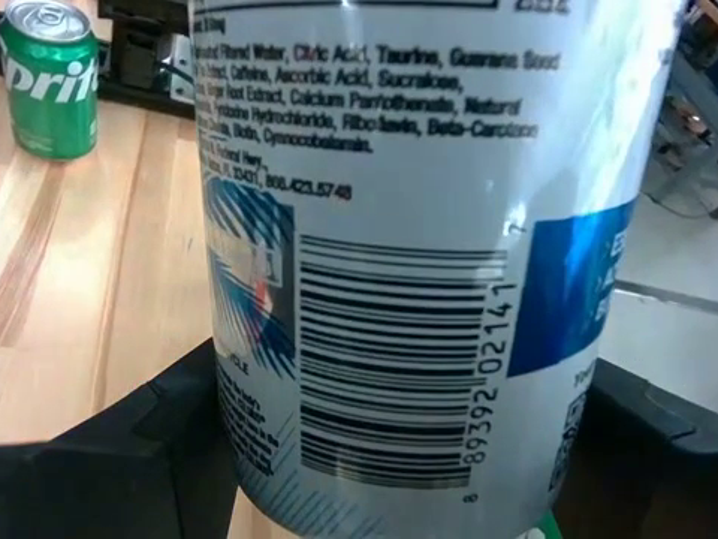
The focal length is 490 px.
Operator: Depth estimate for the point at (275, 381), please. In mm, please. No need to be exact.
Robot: 65 millimetres
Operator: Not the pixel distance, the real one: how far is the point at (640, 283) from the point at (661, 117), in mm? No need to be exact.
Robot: 1529 millimetres
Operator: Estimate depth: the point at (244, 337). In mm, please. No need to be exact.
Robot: 67 millimetres
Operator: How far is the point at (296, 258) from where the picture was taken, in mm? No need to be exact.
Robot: 58 millimetres
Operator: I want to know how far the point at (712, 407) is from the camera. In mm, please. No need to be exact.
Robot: 2000 millimetres
